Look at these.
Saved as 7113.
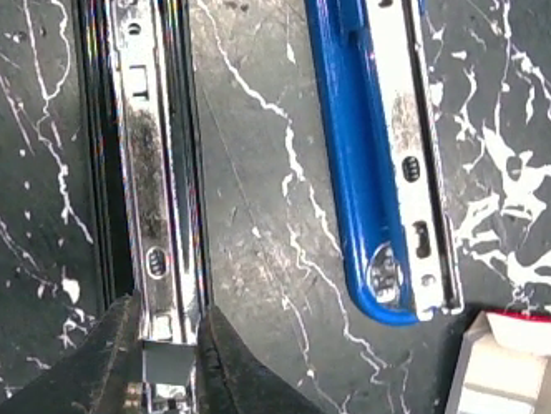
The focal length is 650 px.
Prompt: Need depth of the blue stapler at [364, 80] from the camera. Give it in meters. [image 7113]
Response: 0.220

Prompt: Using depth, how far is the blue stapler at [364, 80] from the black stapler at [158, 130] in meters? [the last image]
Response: 0.071

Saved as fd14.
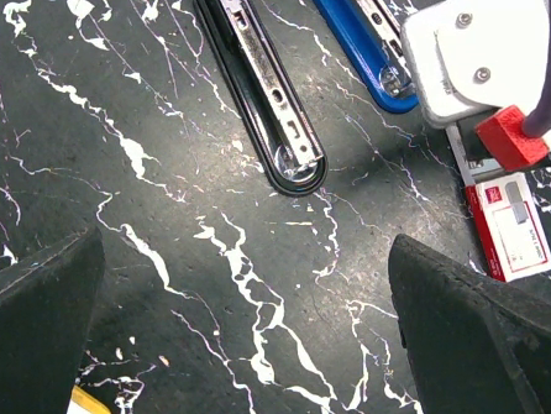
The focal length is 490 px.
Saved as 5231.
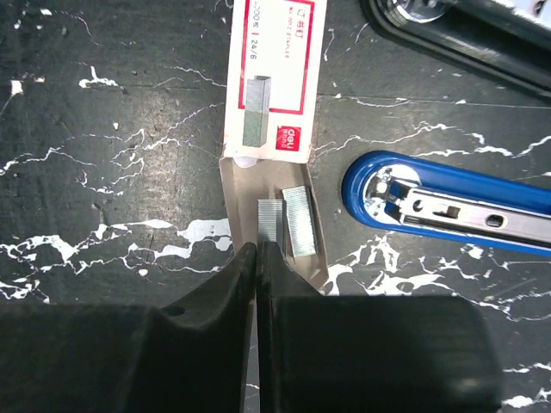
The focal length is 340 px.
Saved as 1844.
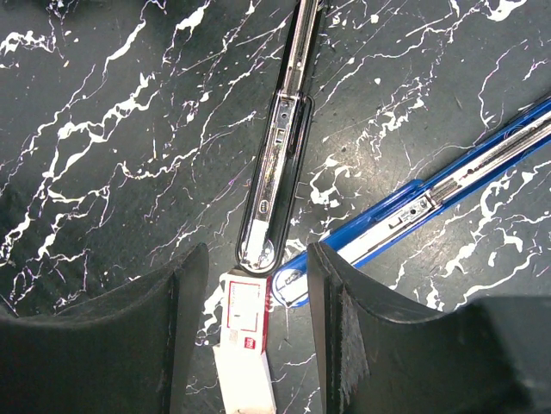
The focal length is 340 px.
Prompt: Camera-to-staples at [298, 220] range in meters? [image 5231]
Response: 0.160

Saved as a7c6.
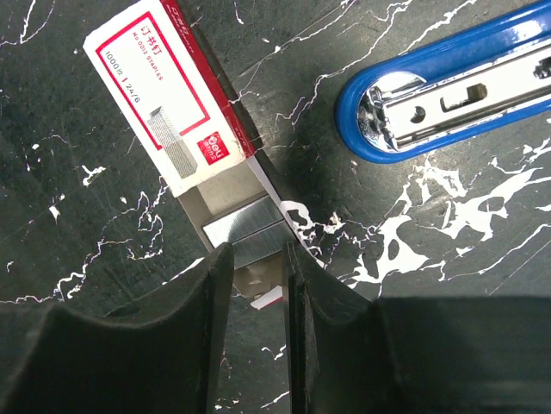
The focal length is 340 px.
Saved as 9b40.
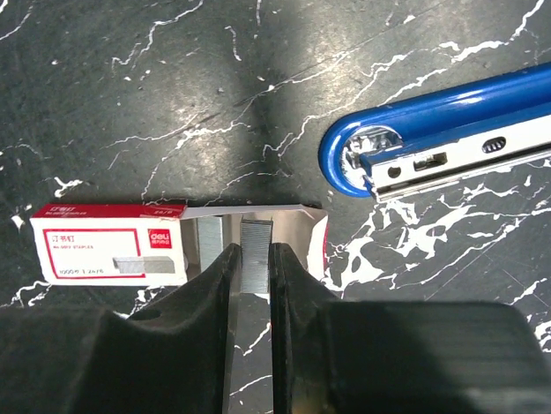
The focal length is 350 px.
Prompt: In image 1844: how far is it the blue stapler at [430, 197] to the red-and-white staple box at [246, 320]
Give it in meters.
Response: 0.179

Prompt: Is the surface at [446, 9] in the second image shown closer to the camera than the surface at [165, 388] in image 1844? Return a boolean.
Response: false

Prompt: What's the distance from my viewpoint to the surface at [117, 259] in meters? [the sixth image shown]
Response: 0.160

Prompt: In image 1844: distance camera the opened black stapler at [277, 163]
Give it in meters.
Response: 0.263

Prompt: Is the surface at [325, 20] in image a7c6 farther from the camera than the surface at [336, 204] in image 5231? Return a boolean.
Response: false

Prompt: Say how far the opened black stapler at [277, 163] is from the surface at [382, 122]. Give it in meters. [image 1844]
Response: 0.092

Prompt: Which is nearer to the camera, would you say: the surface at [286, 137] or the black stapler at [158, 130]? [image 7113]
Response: black stapler at [158, 130]

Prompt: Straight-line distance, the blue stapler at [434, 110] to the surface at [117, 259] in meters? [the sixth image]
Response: 0.153

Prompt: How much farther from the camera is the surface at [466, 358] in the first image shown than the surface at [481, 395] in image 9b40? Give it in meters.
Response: 0.227

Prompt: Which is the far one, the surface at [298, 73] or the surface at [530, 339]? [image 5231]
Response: surface at [530, 339]

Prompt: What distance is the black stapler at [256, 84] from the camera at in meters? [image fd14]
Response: 0.306

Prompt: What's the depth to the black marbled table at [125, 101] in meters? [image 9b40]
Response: 0.147

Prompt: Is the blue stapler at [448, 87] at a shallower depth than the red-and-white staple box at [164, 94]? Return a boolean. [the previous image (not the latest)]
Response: true

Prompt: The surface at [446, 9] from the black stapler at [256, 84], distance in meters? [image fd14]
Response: 0.157

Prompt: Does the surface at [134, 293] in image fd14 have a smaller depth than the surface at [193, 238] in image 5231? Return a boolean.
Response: false

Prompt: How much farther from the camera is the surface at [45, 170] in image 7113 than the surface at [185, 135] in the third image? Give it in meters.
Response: 0.063

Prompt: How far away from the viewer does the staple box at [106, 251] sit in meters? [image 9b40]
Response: 0.158

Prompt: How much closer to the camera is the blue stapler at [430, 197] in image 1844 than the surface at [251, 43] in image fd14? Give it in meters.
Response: 0.057

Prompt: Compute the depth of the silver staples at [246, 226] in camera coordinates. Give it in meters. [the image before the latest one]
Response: 0.150

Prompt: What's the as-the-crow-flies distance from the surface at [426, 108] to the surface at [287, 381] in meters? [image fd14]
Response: 0.213

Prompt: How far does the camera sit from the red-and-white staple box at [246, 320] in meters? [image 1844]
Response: 0.289

